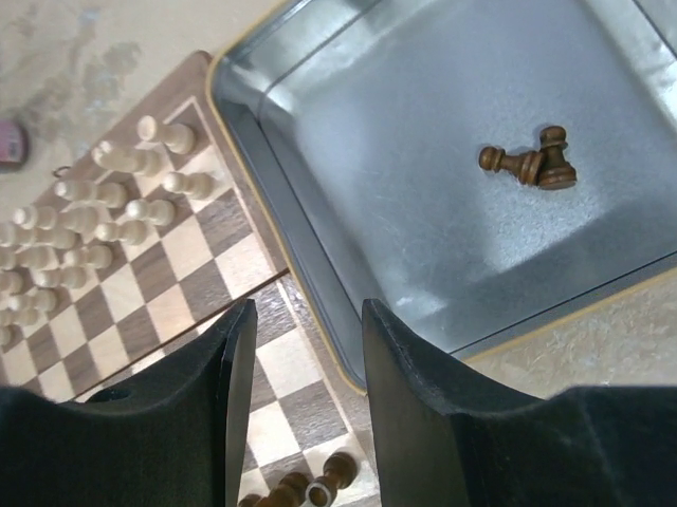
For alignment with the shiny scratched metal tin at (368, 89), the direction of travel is right.
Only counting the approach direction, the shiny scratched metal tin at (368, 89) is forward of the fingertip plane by 15 cm.
